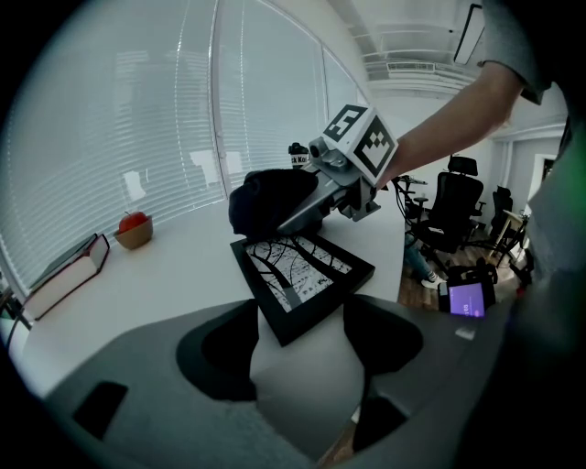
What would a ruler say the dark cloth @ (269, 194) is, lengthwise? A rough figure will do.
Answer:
0.10 m
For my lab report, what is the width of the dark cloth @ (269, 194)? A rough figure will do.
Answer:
0.07 m
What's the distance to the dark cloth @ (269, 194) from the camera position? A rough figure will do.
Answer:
0.16 m
